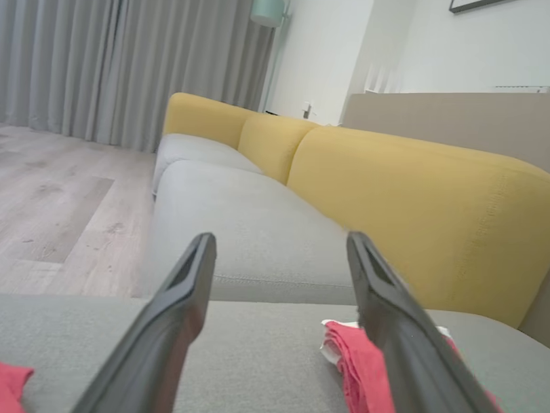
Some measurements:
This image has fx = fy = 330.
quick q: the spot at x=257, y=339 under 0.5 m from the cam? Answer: Yes.
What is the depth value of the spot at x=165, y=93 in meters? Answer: 3.347 m.
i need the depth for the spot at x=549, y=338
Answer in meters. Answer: 0.779 m.
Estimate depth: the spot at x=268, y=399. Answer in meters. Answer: 0.271 m.
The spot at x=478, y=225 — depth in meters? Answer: 0.705 m.
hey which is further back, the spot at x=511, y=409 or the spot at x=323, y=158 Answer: The spot at x=323, y=158.
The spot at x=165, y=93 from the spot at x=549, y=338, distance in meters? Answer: 3.444 m.
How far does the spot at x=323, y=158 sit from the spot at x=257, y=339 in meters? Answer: 1.128 m.
